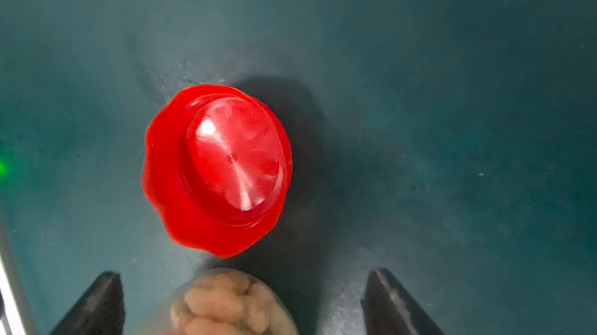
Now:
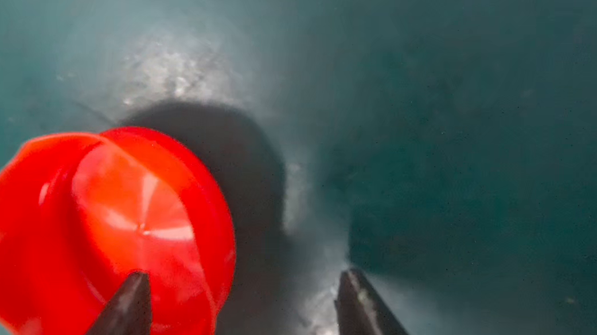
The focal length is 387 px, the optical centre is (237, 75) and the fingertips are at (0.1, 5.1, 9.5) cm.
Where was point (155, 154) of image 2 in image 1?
[248, 101]
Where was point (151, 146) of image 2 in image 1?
[247, 96]
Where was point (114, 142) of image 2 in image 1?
[226, 93]
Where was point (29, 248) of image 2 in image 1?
[168, 160]
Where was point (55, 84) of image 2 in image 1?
[173, 70]
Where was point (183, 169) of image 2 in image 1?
[264, 111]
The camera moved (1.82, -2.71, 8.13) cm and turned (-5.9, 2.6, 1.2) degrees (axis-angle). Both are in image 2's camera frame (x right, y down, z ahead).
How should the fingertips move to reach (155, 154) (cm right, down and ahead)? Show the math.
Match in image 1: (248, 101)
Lens distortion: small
With the camera's turn undone = (248, 101) rotated by (5.9, -2.6, -1.2) degrees = (231, 61)
Disparity in y = 61 - 154 = -93 px
Pixels from centre = 61 - 75 = -14 px
Depth = (focal length * move down - pixels from centre * move ahead) / disparity = (387 * (-2.71) - (-14) * 8.13) / (-93) = (-1048.77 - (-113.82)) / (-93) = -934.95 / (-93) = 10.1 cm
Right of the camera ≈ -2.2 cm
Down from the camera ≈ 1.9 cm
From the fingertips = (right, down, depth) - fingertips = (-2.2, 1.9, 10.1) - (0.1, 5.1, 9.5) = (-2.3, -3.2, 0.6) cm
Would the fingertips close on that exact spot? no
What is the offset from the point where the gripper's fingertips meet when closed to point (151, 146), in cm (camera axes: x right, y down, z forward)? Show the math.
Match in image 1: (247, 96)
Lens distortion: small
With the camera's turn undone = (247, 96) rotated by (5.9, -2.6, -1.2) degrees = (229, 56)
Disparity in y = 56 - 146 = -90 px
Pixels from centre = 56 - 75 = -19 px
Depth = (focal length * move down - pixels from centre * move ahead) / disparity = (387 * (-2.71) - (-19) * 8.13) / (-90) = (-1048.77 - (-154.47)) / (-90) = -894.3 / (-90) = 9.9 cm
Right of the camera = (x - centre x) * depth / focal length = (151 - 237) * 9.9 / 387 = -2.2 cm
Down from the camera = (y - centre y) * depth / focal length = (146 - 75) * 9.9 / 387 = 1.8 cm
From the fingertips = (right, down, depth) - fingertips = (-2.2, 1.8, 9.9) - (0.1, 5.1, 9.5) = (-2.3, -3.3, 0.4) cm
Would the fingertips close on that exact spot? no
